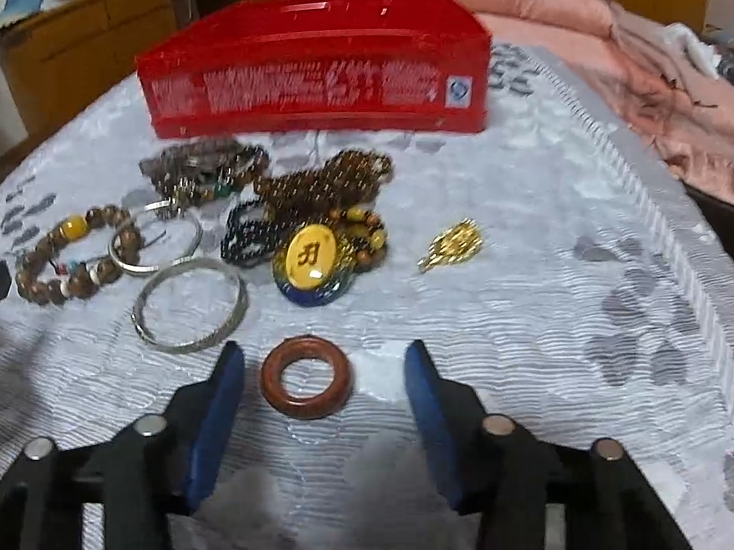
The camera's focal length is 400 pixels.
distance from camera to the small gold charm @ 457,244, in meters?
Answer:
0.160 m
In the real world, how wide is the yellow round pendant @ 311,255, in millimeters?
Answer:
21 mm
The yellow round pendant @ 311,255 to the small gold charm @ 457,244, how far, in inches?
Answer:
2.4 in
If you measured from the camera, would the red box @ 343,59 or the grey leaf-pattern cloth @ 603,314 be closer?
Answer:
The grey leaf-pattern cloth
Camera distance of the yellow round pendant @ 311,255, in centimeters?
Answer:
15.4 cm
